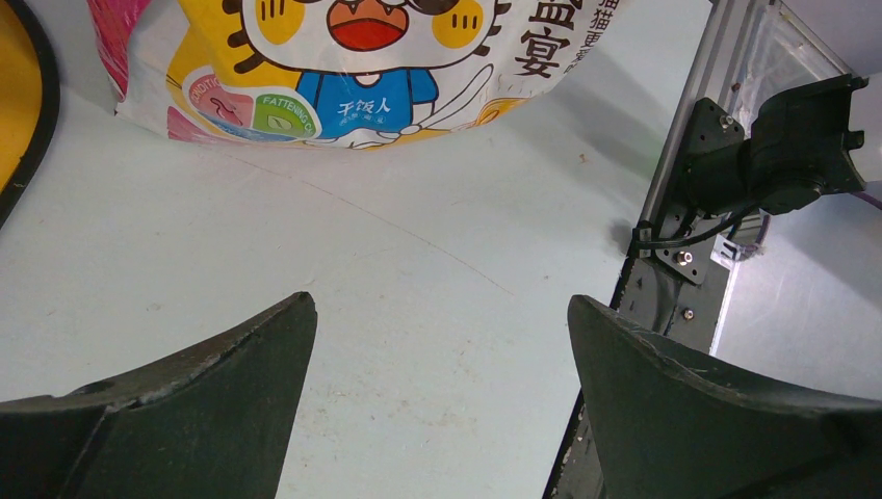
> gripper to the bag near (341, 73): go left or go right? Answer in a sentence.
Aligning the TCP with the bag near (341, 73) requires a shift to the left.
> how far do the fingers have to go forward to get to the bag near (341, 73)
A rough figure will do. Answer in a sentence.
The gripper's remaining advance to be level with the bag near (341, 73) is 103 mm.
